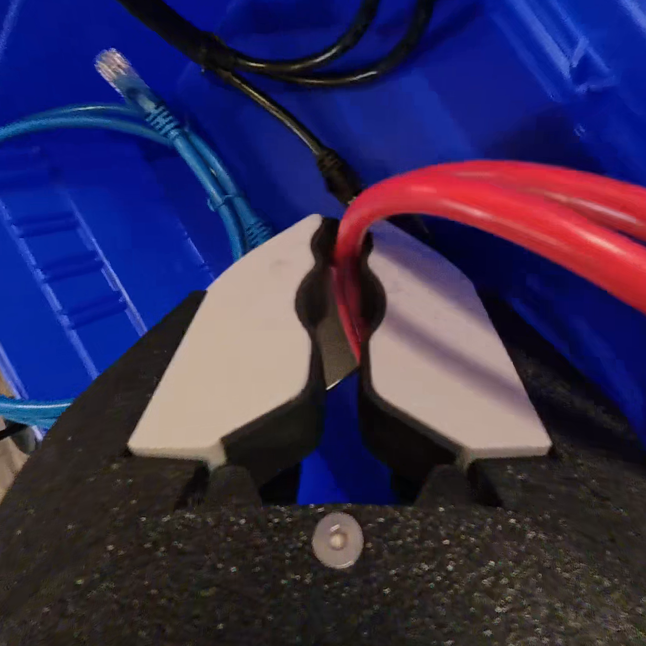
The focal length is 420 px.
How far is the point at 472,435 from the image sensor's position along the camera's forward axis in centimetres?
6.8

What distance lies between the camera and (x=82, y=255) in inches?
7.76

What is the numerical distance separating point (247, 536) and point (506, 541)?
0.100ft

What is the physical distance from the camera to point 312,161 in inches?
7.14

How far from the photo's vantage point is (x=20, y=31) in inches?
5.62

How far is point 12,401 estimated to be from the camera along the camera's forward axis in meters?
0.161

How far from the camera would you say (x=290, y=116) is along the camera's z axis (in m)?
0.160

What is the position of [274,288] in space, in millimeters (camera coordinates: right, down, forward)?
(-11, -9, 95)

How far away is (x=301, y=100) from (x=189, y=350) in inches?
5.47

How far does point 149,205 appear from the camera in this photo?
22.3 centimetres

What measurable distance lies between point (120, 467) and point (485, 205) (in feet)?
0.210

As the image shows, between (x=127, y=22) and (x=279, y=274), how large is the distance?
14.6 centimetres

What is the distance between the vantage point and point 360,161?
0.559 feet

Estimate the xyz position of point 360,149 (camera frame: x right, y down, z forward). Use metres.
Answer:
(0.016, -0.074, 0.168)

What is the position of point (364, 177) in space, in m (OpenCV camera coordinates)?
(0.018, -0.064, 0.172)

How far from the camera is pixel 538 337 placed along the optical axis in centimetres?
8.2
